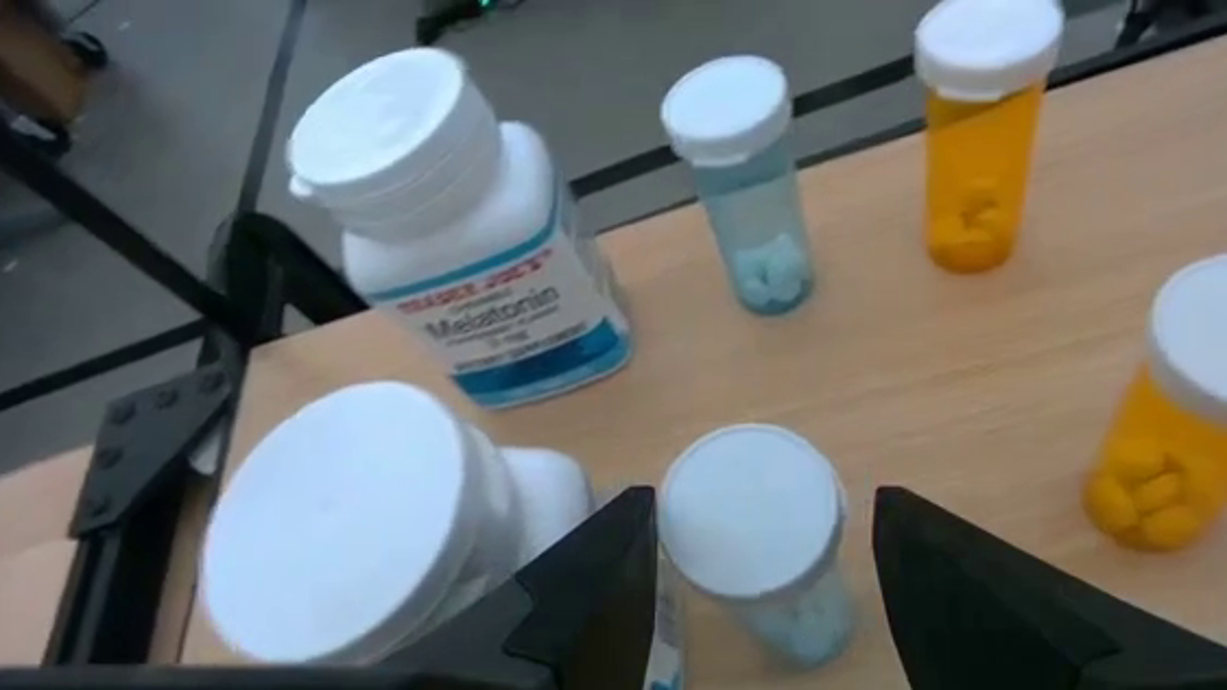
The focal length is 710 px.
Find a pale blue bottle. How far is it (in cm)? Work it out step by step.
Pixel: (756, 542)
Endpoints: (666, 555), (842, 539)
Apparent size = sqrt((842 - 666)^2 + (555 - 539)^2) = 177 px
Real size ≈ 2.4 cm
Depth = focal length * real size / apparent size = 710 * 2.4 / 177 = 9.6 cm
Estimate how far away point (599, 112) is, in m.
1.72
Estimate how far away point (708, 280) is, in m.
0.20
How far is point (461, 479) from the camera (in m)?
0.09
